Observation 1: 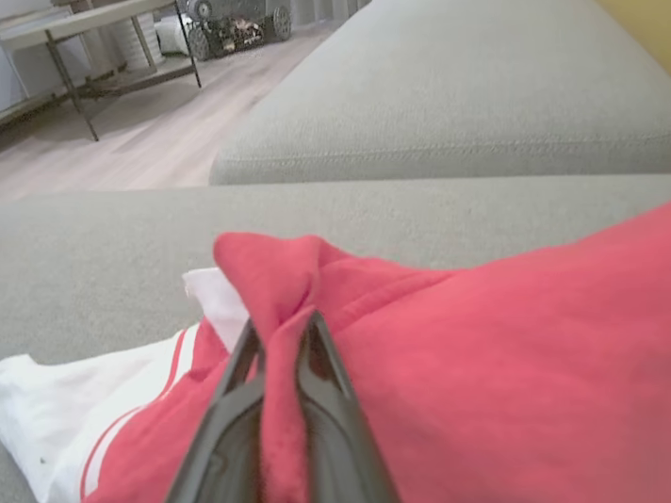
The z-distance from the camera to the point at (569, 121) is 49.1cm.
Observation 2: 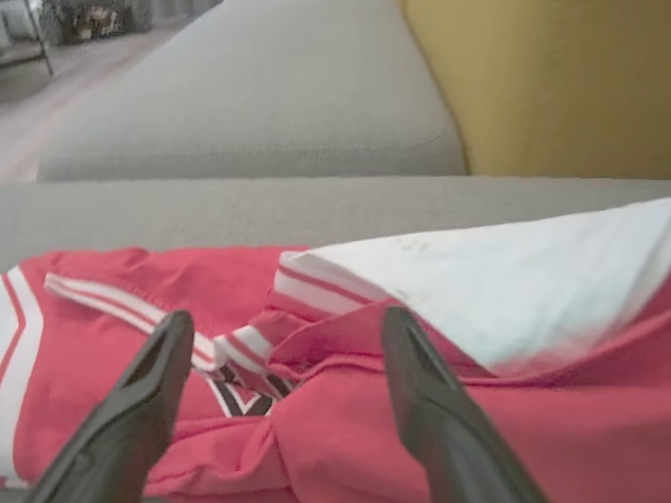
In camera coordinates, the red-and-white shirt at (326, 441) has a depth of 14.6cm.
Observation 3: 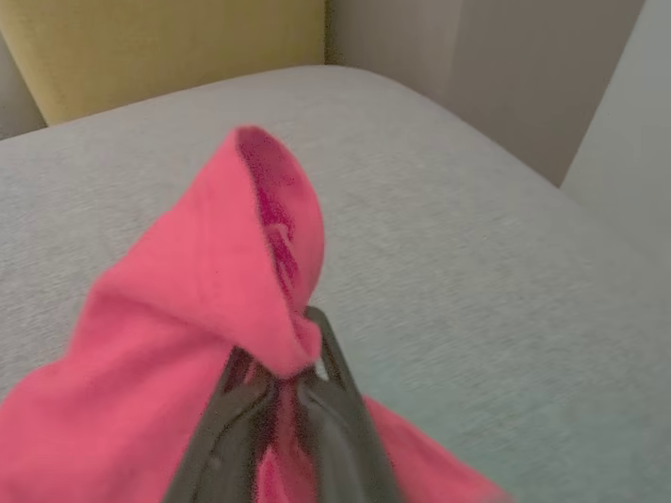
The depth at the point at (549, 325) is 20.9cm.
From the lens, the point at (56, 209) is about 24.4cm away.
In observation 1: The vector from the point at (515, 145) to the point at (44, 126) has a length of 261.4cm.
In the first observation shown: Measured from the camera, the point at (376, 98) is 58.9cm away.
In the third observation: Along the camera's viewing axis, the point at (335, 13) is 51.4cm out.
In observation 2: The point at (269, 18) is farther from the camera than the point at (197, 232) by 72.9cm.
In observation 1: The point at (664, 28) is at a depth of 68.9cm.
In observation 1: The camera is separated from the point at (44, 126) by 236.4cm.
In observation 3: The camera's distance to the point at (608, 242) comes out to 25.1cm.
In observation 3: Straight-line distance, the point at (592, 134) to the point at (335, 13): 33.5cm.
